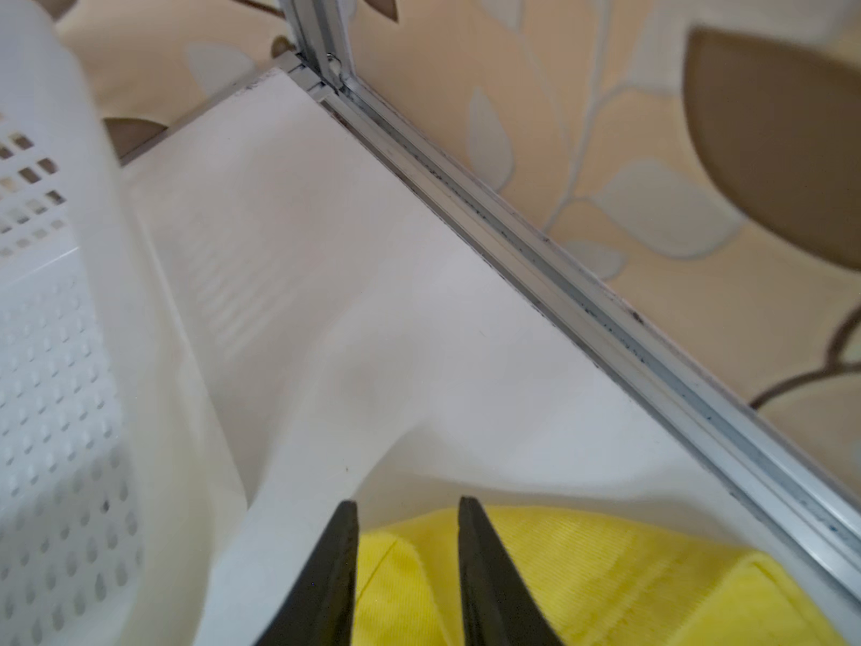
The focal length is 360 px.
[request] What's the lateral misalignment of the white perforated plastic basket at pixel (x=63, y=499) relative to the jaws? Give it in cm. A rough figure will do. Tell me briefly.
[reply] It's 17 cm left.
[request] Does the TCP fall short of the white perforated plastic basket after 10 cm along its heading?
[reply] No
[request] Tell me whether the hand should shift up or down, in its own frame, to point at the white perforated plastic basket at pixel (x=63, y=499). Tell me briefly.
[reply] Move the gripper down.
